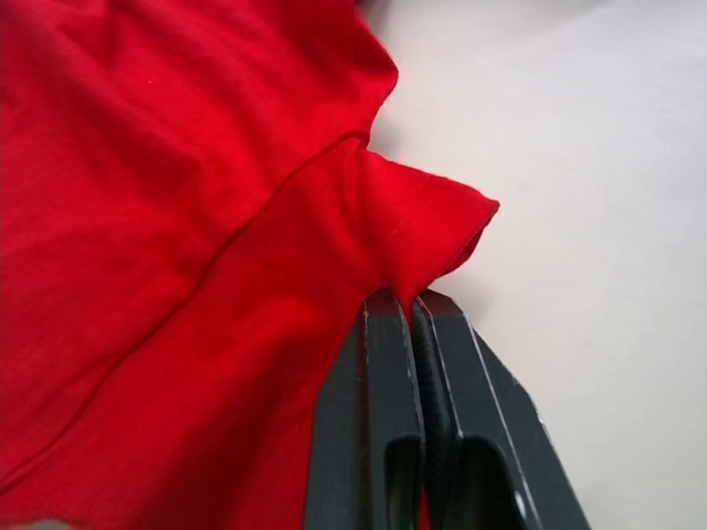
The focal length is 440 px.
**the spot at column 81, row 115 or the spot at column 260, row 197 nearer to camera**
The spot at column 260, row 197

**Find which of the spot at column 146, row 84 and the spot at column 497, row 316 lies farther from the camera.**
The spot at column 146, row 84

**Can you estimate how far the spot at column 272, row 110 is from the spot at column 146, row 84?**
Approximately 5.4 cm

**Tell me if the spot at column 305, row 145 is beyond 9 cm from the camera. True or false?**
True

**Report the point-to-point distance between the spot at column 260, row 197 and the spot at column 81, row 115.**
Approximately 8.2 cm

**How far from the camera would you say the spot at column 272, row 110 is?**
Approximately 15.0 cm

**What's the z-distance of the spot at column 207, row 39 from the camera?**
Approximately 17.0 cm

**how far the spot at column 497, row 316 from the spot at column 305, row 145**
Approximately 8.0 cm

